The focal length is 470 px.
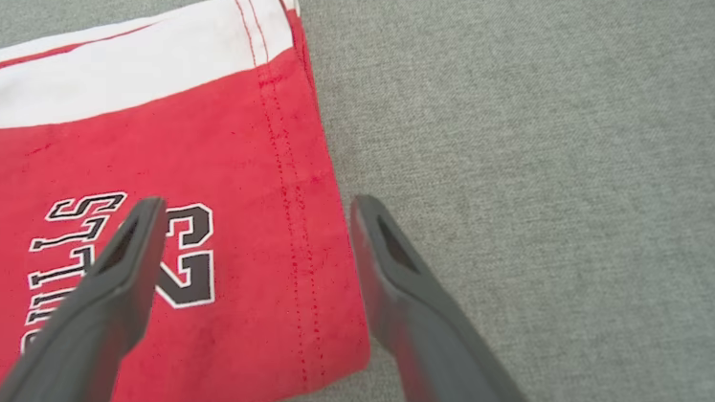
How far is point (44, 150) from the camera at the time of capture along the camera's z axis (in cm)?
16.4

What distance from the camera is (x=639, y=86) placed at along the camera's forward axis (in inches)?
6.62

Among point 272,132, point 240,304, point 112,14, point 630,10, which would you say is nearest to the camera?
point 240,304

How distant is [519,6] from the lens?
0.612ft

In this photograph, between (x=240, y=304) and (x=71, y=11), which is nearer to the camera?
(x=240, y=304)

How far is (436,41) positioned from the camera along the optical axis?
0.182 m

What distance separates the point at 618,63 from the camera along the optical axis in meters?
0.173

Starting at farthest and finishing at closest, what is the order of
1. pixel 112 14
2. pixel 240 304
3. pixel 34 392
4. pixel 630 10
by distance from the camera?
pixel 112 14 > pixel 630 10 > pixel 240 304 > pixel 34 392

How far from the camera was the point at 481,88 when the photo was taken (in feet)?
0.562

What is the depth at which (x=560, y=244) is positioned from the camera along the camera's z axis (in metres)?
0.150

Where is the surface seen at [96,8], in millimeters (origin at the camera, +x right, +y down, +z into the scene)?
(-133, -99, 214)

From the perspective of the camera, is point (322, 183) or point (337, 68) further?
point (337, 68)

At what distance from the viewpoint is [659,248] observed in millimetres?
148

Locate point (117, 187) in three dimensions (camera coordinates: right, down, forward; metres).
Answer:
(-0.085, -0.004, 0.156)

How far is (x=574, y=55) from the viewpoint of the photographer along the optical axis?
0.175m

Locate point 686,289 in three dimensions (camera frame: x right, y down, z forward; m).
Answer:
(0.088, 0.024, 0.144)

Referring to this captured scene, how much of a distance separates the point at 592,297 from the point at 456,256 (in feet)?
0.122

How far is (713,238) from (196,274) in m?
0.149

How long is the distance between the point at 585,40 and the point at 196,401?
17.7cm

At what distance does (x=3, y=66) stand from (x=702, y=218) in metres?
0.265

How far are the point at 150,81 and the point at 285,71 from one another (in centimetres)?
5.7

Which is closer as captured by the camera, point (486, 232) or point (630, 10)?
point (486, 232)

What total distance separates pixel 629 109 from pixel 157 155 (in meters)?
0.160
